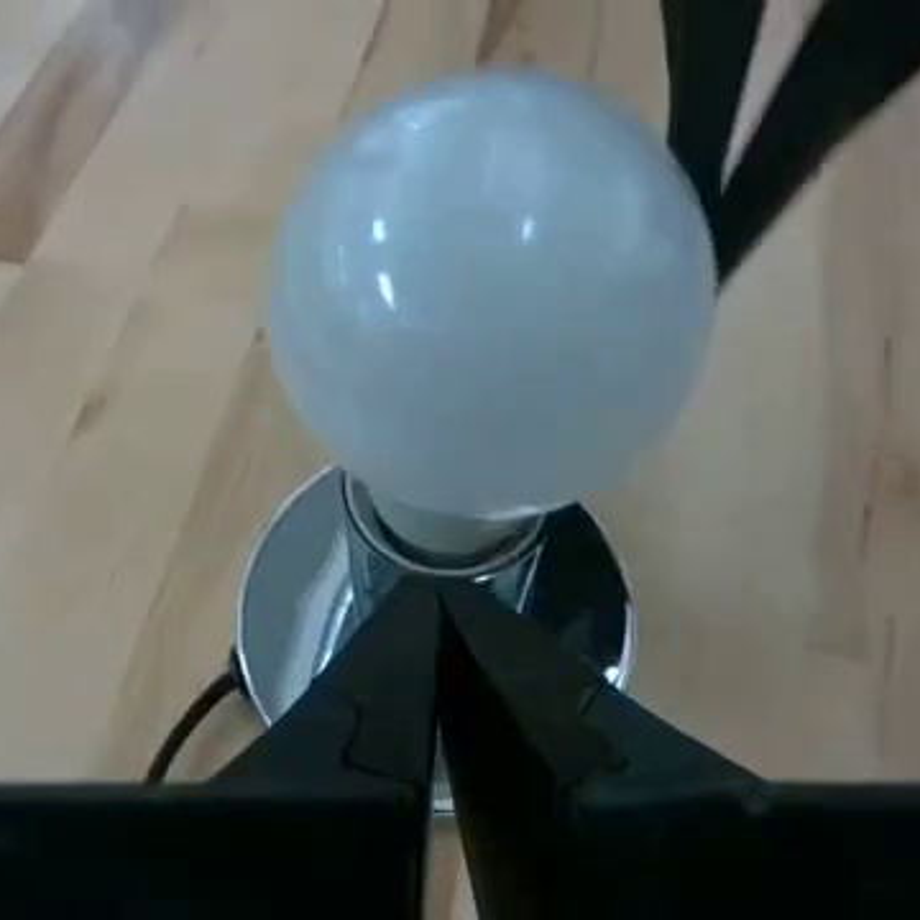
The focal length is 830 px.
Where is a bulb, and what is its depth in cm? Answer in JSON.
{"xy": [491, 310], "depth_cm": 8.9}
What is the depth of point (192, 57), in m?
0.350
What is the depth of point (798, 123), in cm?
11.9
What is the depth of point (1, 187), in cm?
31.4
